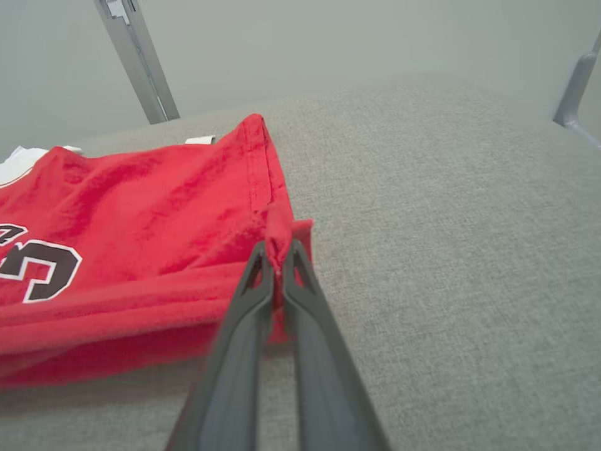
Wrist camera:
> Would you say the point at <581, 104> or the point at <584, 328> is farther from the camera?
The point at <581, 104>
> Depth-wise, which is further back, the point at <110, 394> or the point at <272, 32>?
The point at <272, 32>
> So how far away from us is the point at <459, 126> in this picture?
0.30 meters
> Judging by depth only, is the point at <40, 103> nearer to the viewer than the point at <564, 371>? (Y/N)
N
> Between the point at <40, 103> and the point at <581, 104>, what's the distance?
1.29 meters
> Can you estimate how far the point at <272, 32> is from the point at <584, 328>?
0.66 meters
